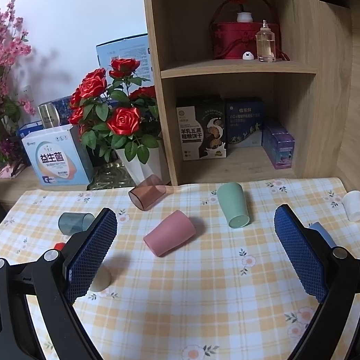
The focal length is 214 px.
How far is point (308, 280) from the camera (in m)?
0.069
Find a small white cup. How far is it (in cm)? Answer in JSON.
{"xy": [353, 205], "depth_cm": 43.2}
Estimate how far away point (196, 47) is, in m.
0.752
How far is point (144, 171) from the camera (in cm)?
62.6
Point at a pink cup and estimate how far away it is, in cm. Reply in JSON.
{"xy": [170, 234], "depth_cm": 43.6}
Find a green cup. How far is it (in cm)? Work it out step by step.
Pixel: (233, 205)
Edge pixels: (221, 208), (246, 202)
Size in pixels = √((246 − 221)² + (208 − 202)²) = 26 px
Actual size ≈ 6.4 cm
Depth = focal length × actual size / size in pixels = 214 × 6.4 / 26 = 52.7 cm
